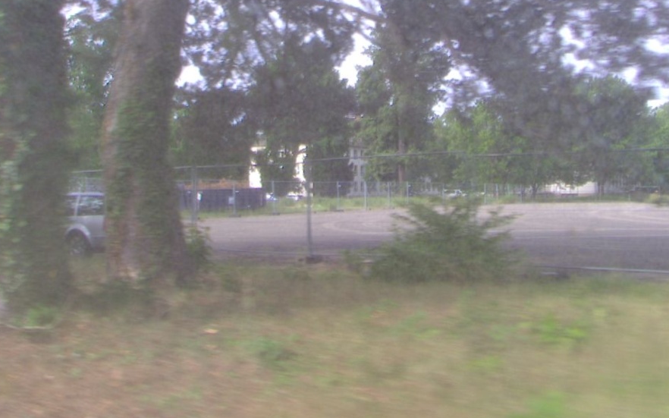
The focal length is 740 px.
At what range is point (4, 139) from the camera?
5914 mm

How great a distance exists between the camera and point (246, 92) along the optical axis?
60.4 ft

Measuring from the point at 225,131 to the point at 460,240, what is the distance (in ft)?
21.6

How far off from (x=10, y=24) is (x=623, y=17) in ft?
20.8

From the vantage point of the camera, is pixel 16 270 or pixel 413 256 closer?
pixel 16 270

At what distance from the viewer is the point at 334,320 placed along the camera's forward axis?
6383 millimetres

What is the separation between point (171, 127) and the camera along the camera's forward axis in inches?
339

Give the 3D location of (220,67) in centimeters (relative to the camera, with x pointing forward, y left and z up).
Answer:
(1570, 242, 288)

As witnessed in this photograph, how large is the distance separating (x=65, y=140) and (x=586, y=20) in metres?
5.66

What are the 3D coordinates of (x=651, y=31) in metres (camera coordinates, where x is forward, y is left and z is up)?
(8.62, -3.69, 1.98)

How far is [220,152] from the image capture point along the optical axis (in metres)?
16.0

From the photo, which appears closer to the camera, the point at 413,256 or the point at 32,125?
the point at 32,125

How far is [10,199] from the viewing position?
5912mm

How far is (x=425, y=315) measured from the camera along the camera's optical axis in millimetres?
6851

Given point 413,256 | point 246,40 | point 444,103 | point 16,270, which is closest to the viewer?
point 16,270

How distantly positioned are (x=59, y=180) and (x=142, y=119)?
2.28 meters

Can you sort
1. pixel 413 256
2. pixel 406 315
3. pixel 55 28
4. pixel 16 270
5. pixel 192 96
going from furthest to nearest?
pixel 192 96 > pixel 413 256 > pixel 406 315 > pixel 55 28 > pixel 16 270

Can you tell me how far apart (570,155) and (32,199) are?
7064 mm

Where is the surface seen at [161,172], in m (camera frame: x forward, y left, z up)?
(8.32, 1.93, 0.39)

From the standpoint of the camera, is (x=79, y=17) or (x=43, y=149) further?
(x=79, y=17)

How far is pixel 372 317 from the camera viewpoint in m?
6.70

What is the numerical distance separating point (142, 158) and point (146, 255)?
3.37 feet

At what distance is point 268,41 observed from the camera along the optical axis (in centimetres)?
1304
